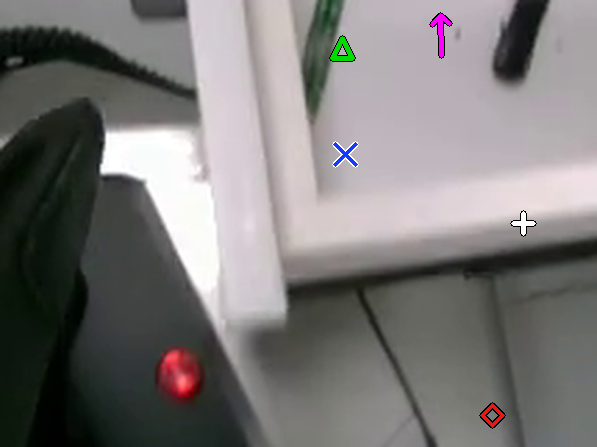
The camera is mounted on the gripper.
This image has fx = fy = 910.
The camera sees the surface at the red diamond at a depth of 0.617 metres.
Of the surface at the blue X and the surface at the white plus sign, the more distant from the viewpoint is the surface at the blue X.
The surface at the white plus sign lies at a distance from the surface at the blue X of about 0.150 metres.
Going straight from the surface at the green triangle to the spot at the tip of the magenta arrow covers 0.050 metres.
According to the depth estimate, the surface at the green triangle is 0.442 metres from the camera.
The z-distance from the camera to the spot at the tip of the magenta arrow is 0.436 metres.
